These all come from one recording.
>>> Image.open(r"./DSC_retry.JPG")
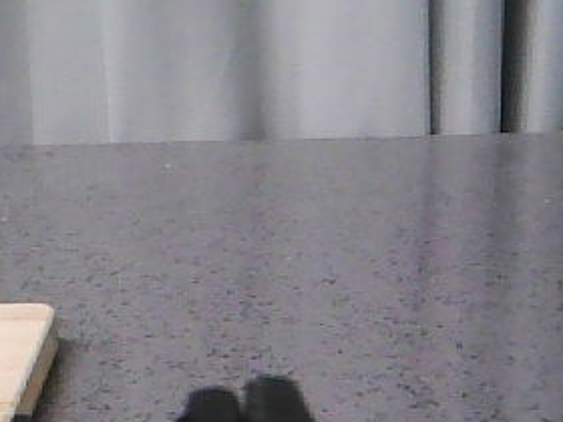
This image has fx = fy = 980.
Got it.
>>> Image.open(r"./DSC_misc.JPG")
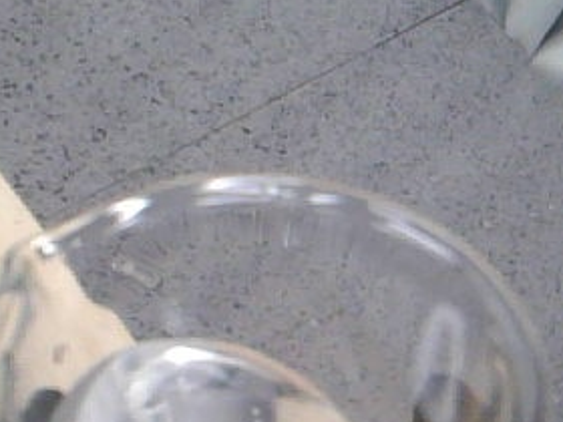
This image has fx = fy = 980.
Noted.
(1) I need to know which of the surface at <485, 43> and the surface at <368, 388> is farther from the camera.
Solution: the surface at <485, 43>
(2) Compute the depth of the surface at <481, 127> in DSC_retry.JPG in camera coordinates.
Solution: approx. 71.7 centimetres
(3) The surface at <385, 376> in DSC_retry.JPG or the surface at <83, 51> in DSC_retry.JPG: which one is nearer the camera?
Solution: the surface at <385, 376> in DSC_retry.JPG
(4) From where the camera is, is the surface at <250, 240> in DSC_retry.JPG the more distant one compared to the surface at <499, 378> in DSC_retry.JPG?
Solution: yes
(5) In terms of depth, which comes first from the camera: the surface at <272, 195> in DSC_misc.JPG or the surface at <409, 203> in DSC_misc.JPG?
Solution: the surface at <272, 195> in DSC_misc.JPG
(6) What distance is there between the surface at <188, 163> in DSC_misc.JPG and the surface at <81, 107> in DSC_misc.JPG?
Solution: approx. 4.2 centimetres
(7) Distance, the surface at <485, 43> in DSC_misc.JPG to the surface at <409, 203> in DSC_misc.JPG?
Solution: approx. 13.9 centimetres
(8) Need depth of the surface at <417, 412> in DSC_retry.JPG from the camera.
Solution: approx. 34.5 centimetres
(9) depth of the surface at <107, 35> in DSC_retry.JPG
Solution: approx. 68.2 centimetres
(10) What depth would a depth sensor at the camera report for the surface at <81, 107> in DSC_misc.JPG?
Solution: approx. 32.9 centimetres
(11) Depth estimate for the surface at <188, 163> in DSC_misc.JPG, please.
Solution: approx. 34.4 centimetres
